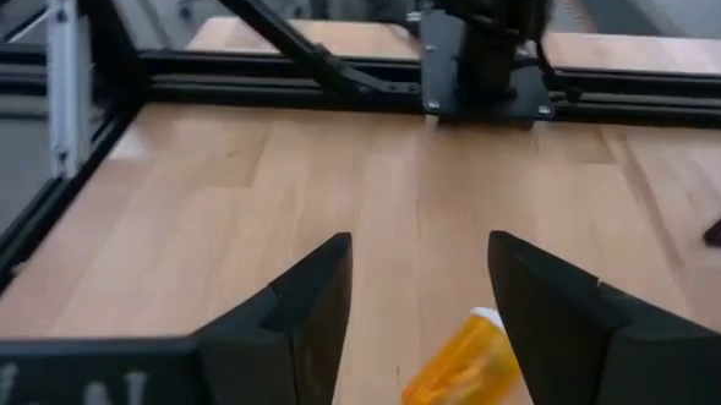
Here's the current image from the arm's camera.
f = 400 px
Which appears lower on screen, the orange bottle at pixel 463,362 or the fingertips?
the orange bottle at pixel 463,362
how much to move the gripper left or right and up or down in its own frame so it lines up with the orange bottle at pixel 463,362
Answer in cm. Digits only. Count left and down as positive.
[-2.8, 10.9]
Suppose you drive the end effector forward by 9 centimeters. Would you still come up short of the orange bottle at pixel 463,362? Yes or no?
no
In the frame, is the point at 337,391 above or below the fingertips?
below
